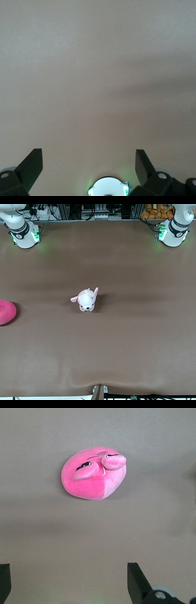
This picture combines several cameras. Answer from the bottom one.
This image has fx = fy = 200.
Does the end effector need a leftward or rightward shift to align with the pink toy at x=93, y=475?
right
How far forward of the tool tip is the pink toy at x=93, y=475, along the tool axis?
about 34.1 centimeters
